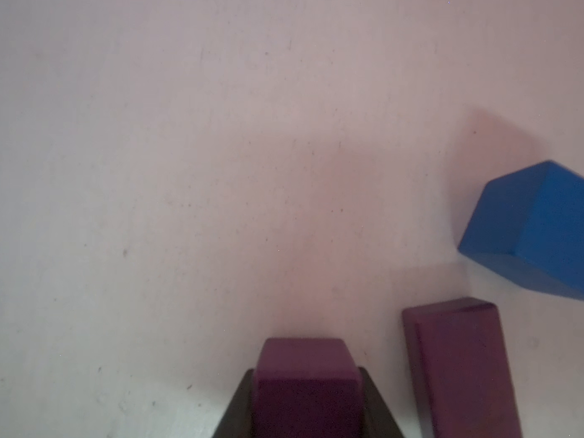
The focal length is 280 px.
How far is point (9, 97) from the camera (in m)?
0.113
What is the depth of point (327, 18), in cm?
11.6
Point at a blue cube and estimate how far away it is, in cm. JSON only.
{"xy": [551, 229], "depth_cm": 8.2}
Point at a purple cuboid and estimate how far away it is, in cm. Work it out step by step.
Location: (308, 383)
Edges: (252, 407), (362, 407)
Span in the image = 362 - 252 = 110 px
Real span ≈ 2.8 cm
Distance from the camera = focal length · real span / span in the image = 280 · 2.8 / 110 = 7.1 cm
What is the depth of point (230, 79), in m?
0.114
